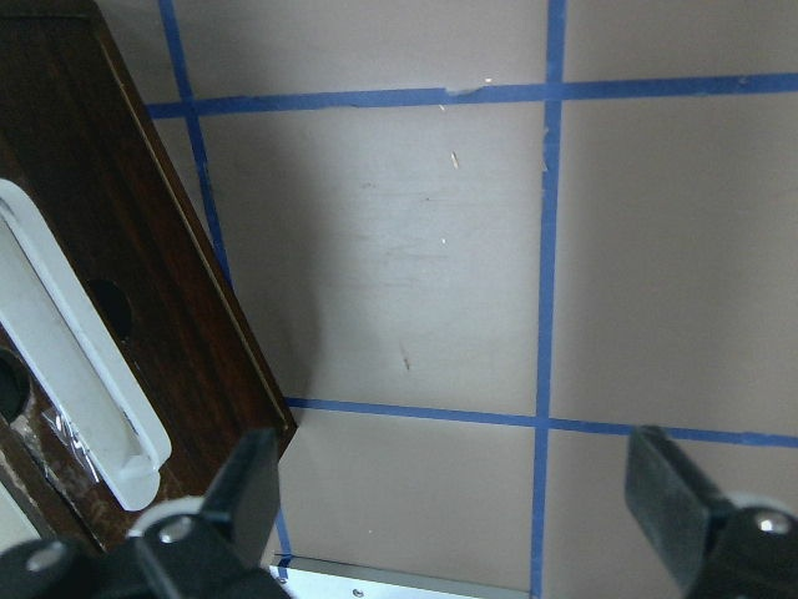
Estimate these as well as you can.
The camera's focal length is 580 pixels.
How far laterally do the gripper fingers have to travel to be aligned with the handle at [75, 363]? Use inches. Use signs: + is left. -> 7.0
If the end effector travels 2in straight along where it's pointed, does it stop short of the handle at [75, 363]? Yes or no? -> yes
